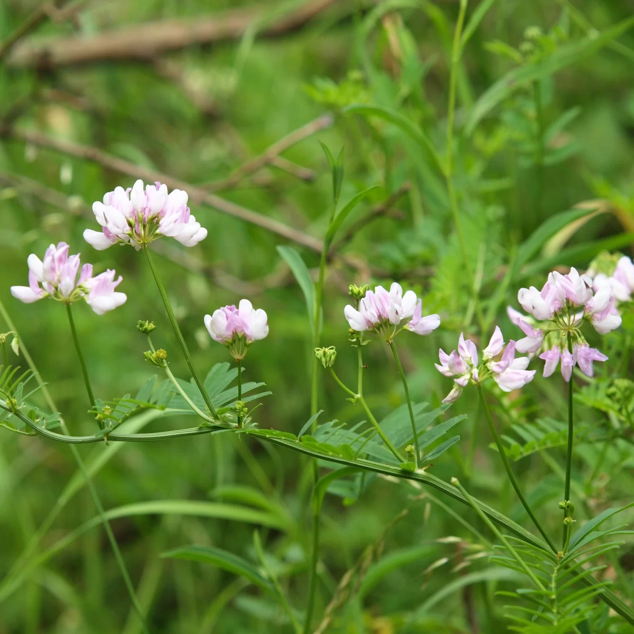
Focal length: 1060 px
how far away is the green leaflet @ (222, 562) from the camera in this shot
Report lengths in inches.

12.2 in

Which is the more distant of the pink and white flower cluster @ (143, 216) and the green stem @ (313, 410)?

the green stem

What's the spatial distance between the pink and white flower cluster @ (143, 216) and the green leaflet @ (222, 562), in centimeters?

10.9 cm

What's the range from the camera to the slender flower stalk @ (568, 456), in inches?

10.1 in

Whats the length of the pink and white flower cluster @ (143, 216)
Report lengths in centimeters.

2.8 cm

